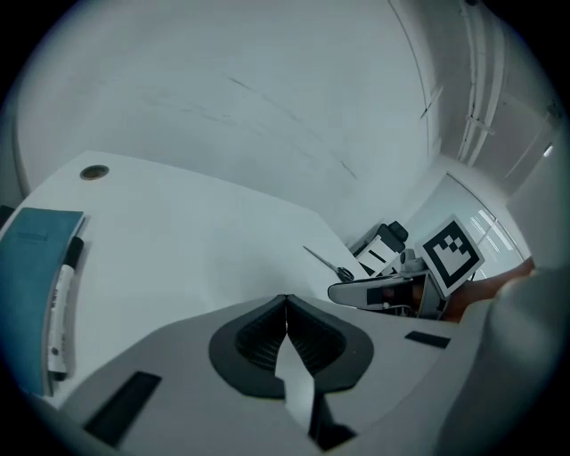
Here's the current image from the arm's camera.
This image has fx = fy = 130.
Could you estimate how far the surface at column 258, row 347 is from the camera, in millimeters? 63 mm
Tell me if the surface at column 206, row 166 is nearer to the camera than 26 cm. nope
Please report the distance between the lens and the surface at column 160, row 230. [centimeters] 16.0 cm
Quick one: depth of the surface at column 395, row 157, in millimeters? 949 mm
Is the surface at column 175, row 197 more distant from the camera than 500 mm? nope
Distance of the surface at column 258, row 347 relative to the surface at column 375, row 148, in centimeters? 119.6 cm
